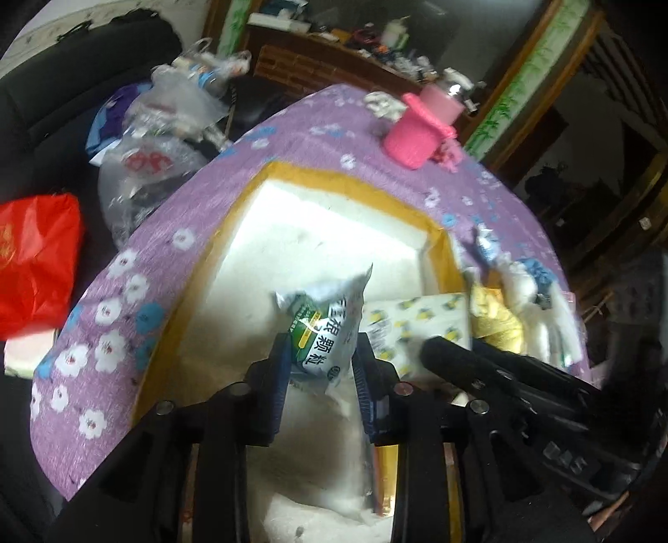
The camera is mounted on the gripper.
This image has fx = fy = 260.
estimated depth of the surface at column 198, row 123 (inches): 26
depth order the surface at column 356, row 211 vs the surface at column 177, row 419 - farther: surface at column 356, row 211
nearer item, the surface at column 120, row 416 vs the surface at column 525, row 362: surface at column 120, row 416
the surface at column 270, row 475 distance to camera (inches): 4
